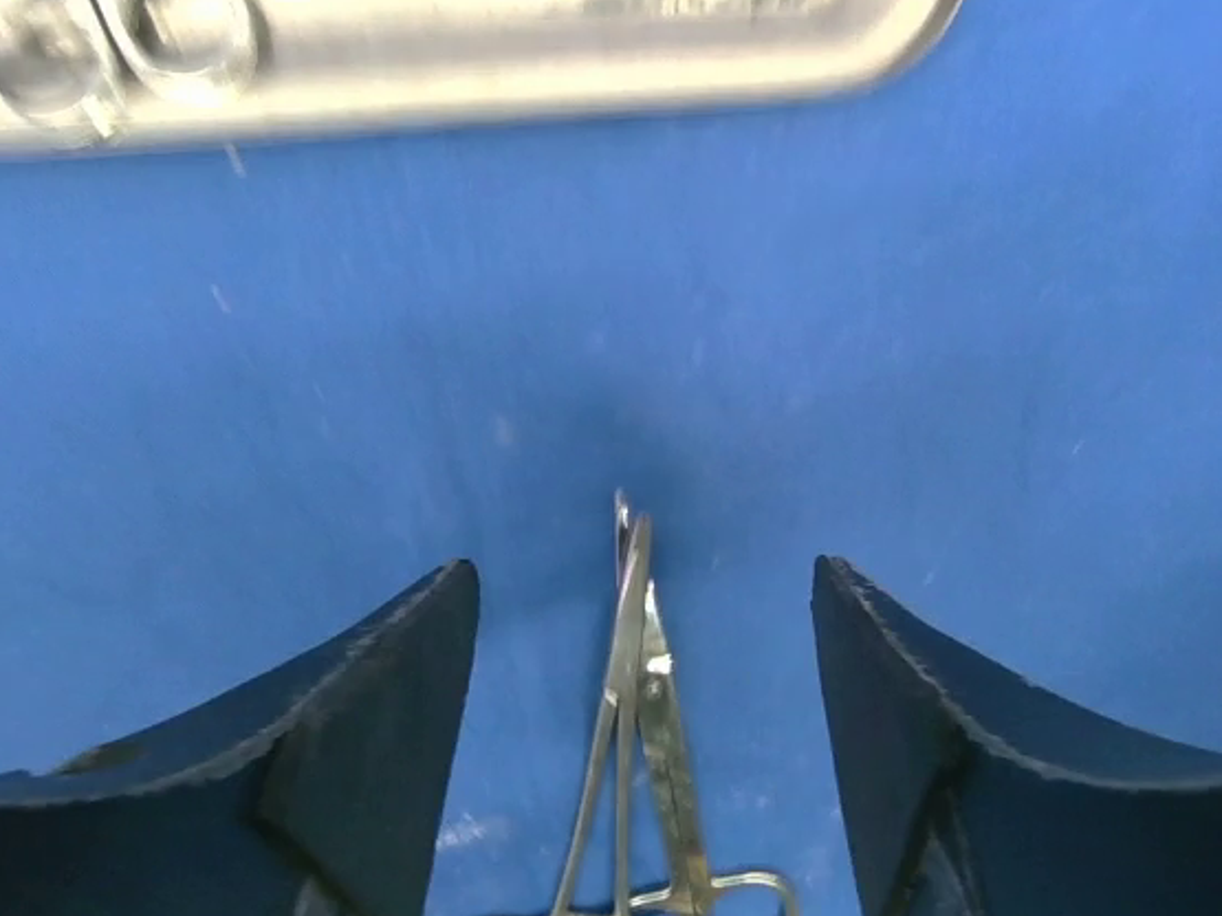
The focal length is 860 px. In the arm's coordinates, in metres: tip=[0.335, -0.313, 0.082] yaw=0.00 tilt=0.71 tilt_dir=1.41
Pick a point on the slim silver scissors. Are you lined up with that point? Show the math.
Slim silver scissors: pixel (104, 1)
Where the gripper would land, going straight down: (622, 497)
Gap right in the picture ≈ -0.106 m
Gap up in the picture ≈ 0.108 m
Picture right, in the arm's axes = (cos(yaw), sin(yaw)) = (cos(0.00), sin(0.00)) = (1.000, 0.000)
Picture up, in the arm's axes = (-sin(yaw), cos(yaw)) = (0.000, 1.000)
Move = gap right * picture right + gap up * picture up = -0.106 * (1.000, 0.000) + 0.108 * (0.000, 1.000) = (-0.106, 0.108) m
New position = tip + move = (0.335, -0.313) + (-0.106, 0.108) = (0.229, -0.205) m
Length of the move = sqrt((-0.106)^2 + 0.108^2) = 0.151 m
Lined up (within 0.02 m)? 0.151 >= 0.02, so no
